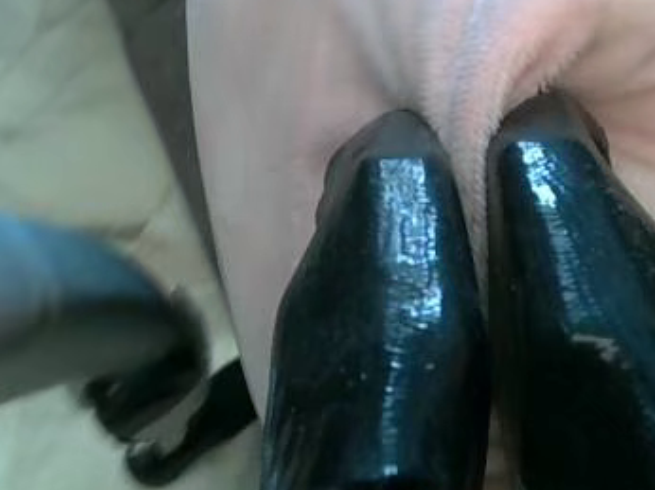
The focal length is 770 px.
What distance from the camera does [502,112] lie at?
75 mm

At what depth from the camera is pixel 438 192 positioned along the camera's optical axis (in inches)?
2.57

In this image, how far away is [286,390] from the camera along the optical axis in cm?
6.6

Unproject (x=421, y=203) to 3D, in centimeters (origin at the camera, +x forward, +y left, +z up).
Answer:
(6.4, -0.8, 0.4)

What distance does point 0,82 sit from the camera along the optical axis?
1.165 metres

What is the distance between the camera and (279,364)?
2.60 inches

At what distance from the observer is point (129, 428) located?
1.842 ft

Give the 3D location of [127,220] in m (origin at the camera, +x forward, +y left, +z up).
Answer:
(1.013, 0.259, 0.034)

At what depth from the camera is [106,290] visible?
0.431 m

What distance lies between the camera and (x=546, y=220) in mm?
63

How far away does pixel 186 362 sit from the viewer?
0.560m

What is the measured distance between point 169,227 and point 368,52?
3.019 ft

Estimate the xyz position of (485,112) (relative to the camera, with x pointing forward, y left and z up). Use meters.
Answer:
(0.074, -0.016, 0.013)
